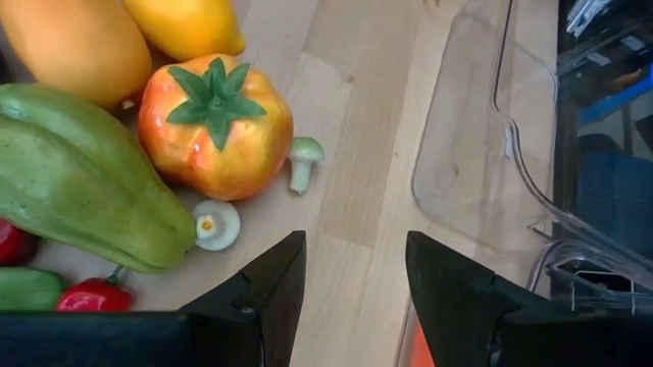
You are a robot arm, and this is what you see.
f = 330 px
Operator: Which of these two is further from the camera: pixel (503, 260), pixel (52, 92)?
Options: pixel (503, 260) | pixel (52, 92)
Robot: pixel (503, 260)
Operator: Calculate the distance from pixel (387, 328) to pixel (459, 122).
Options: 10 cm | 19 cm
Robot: 19 cm
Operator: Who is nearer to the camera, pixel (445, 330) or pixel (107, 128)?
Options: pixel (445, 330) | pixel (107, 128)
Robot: pixel (445, 330)
